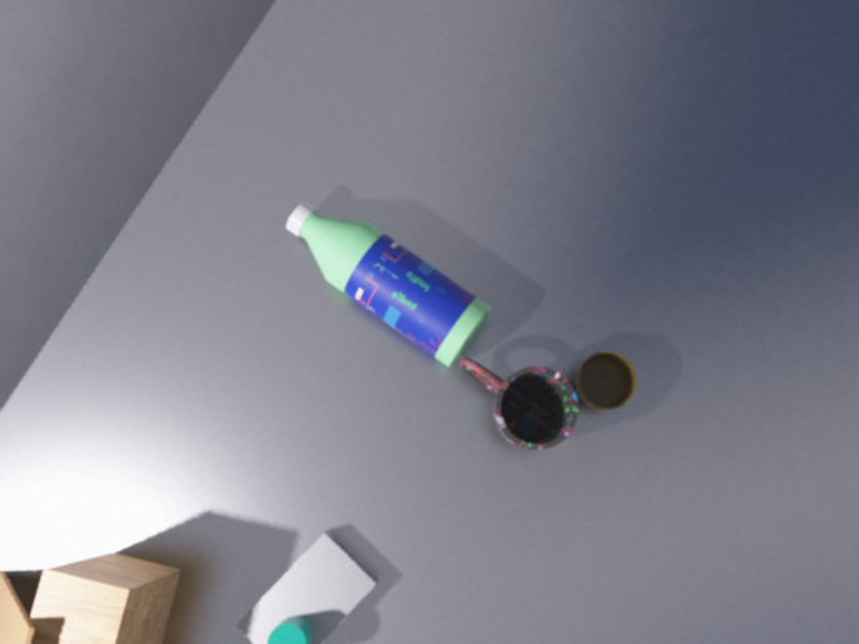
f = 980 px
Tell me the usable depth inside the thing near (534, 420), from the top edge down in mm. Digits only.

80

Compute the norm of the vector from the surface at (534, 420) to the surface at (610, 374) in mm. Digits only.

82

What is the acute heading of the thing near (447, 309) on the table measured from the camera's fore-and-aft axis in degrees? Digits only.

52

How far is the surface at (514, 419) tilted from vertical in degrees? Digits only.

90

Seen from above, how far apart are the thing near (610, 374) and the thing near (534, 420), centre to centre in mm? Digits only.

73

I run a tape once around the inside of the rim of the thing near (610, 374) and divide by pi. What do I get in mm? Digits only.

49

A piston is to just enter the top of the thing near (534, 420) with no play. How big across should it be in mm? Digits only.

62

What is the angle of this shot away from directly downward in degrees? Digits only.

9

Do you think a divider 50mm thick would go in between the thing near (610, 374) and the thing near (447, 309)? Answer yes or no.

Yes

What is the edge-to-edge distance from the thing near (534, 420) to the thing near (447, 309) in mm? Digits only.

6

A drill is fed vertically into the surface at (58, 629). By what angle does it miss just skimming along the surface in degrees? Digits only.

90

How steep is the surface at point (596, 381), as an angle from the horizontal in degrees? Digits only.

0

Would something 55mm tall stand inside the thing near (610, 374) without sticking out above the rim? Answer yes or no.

No

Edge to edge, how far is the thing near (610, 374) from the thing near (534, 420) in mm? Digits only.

12

